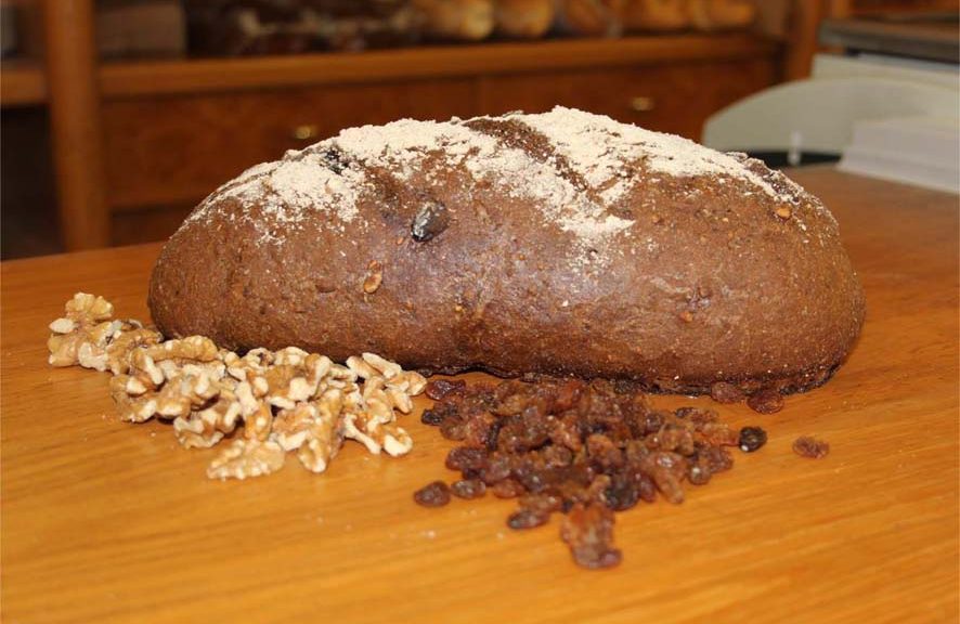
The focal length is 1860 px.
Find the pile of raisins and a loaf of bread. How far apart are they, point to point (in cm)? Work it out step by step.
Pile of raisins: at (573, 454), depth ≈ 63.5 cm
Loaf of bread: at (523, 259), depth ≈ 68.2 cm
Gap in the image plane ≈ 7.0 cm
Depth gap = 68.2 - 63.5 = 4.7 cm
Distance = √(gap in the image plane² + depth gap²) = √(7.0² + 4.7²) = 8.4 cm
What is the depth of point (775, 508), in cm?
61.2
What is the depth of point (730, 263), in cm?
68.6
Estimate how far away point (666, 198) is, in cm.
69.3
